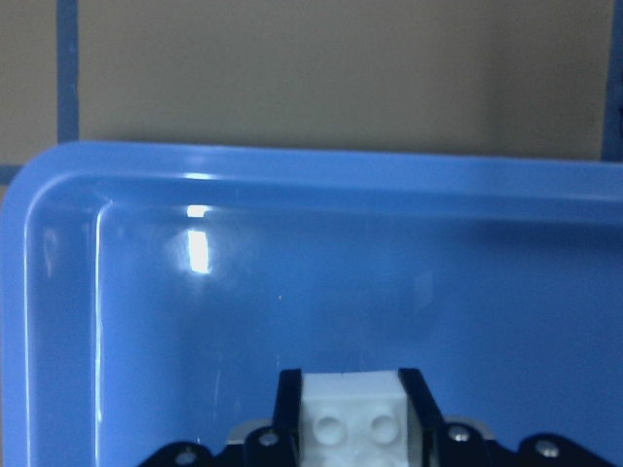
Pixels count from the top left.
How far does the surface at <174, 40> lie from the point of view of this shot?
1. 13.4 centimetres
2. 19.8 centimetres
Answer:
2
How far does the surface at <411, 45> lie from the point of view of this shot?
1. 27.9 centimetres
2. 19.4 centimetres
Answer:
2
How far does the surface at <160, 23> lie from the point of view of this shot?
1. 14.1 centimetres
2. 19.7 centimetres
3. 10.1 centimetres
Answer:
2
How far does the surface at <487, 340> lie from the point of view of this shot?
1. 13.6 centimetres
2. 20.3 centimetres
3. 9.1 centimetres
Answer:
2
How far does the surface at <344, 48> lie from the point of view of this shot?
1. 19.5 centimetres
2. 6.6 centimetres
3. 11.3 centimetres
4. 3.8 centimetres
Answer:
1
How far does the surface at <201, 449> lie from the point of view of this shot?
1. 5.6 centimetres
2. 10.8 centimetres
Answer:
2
